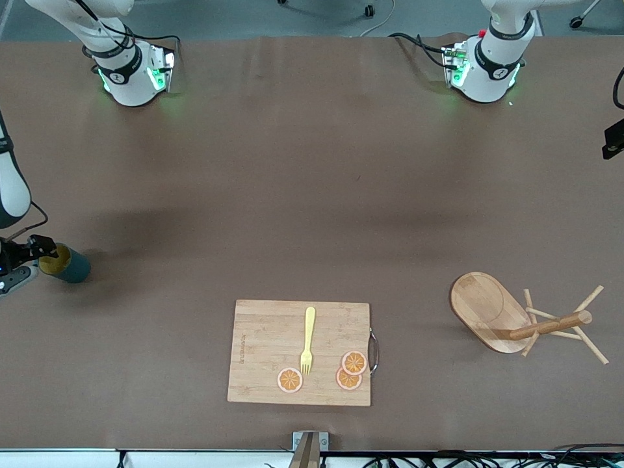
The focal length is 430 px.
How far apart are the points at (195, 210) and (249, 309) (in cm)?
32.0
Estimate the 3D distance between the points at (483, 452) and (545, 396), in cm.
19.7
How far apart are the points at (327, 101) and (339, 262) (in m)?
0.497
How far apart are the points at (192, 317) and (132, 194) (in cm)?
39.6
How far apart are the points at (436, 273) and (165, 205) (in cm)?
74.8
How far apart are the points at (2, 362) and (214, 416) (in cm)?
53.5
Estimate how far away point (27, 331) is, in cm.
105.7
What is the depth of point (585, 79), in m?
1.302
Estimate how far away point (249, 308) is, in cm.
105.6
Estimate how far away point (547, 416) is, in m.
0.973
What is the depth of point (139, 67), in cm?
120.3
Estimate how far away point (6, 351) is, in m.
1.043
